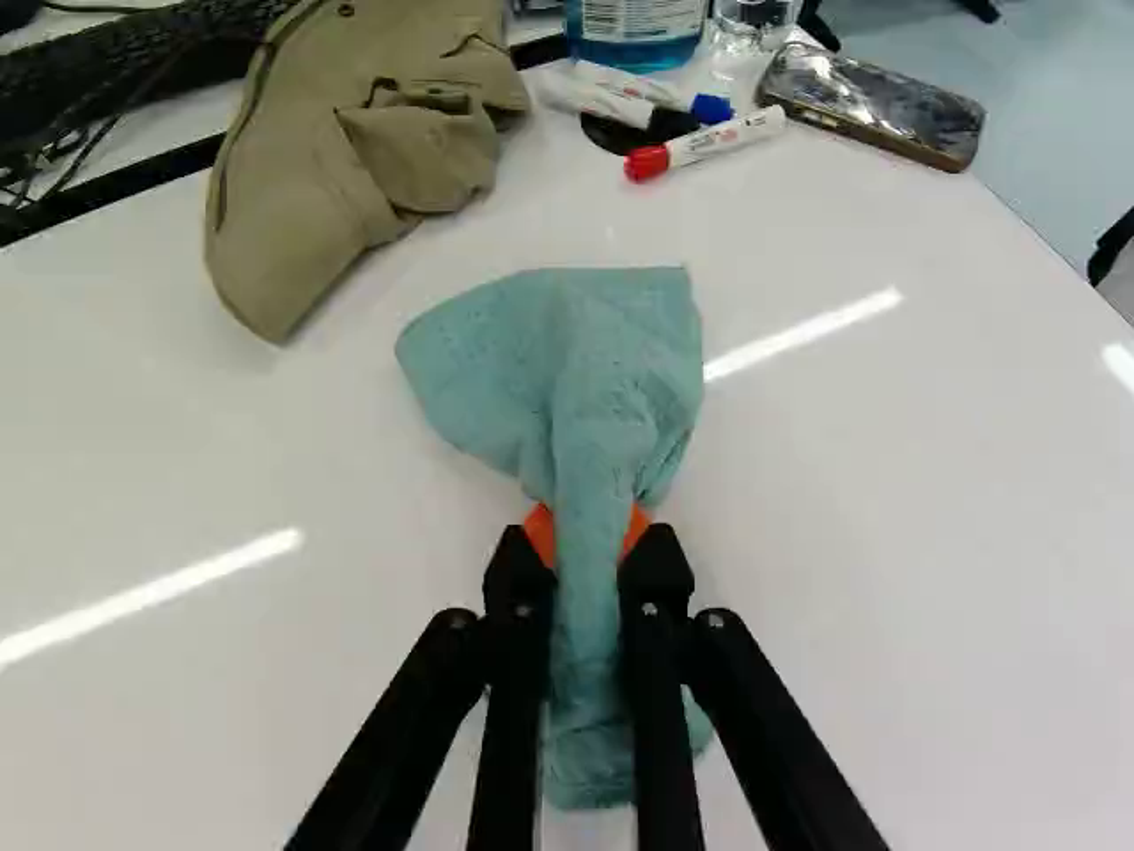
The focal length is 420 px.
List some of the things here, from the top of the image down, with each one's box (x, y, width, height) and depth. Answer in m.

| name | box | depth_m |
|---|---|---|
| blue liquid bottle | [563, 0, 142, 73] | 0.310 |
| smartphone | [757, 43, 228, 129] | 0.297 |
| blue-capped marker | [574, 60, 160, 64] | 0.294 |
| red-capped marker | [624, 105, 163, 78] | 0.281 |

